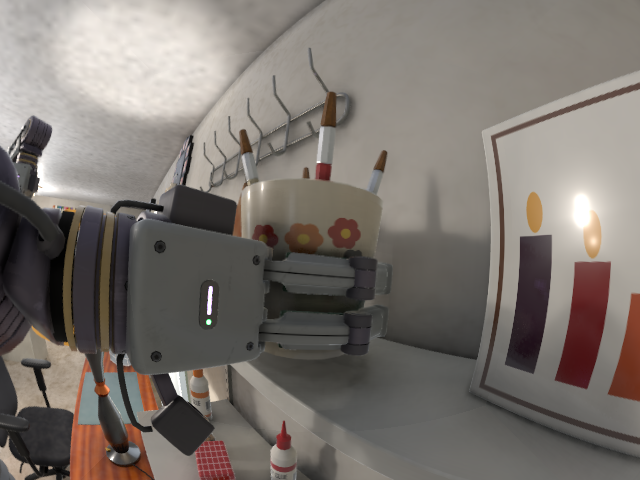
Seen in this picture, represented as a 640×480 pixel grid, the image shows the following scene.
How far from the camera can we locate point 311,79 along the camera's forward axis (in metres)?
0.388

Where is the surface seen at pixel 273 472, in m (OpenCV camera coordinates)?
(-0.068, 0.339, 0.238)

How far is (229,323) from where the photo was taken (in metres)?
0.089

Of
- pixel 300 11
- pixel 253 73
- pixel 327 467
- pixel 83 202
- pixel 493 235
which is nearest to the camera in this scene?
pixel 493 235

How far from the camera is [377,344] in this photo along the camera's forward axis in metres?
0.212

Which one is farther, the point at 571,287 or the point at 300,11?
the point at 300,11

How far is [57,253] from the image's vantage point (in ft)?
0.149

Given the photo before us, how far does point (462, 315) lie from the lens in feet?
0.614

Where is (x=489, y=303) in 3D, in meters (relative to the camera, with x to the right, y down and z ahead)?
(0.096, 0.036, 0.112)

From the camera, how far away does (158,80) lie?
66.2 centimetres

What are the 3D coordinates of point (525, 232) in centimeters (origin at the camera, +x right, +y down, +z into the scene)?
(10.5, -0.4, 9.5)

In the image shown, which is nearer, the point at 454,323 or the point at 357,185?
the point at 454,323

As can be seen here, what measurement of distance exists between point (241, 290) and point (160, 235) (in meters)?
0.040

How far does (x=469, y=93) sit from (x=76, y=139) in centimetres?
199.9

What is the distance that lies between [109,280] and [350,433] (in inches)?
4.55

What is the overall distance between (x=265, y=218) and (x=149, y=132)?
57.23 inches

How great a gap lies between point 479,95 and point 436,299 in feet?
0.693

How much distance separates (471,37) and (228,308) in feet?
1.155

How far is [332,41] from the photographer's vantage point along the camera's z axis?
0.358 meters

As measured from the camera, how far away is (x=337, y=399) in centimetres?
11.6

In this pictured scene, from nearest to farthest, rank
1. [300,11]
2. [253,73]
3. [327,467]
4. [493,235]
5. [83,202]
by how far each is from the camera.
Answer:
1. [493,235]
2. [327,467]
3. [300,11]
4. [253,73]
5. [83,202]

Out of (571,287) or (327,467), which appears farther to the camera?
(327,467)

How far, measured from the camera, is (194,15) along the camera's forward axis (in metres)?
0.405
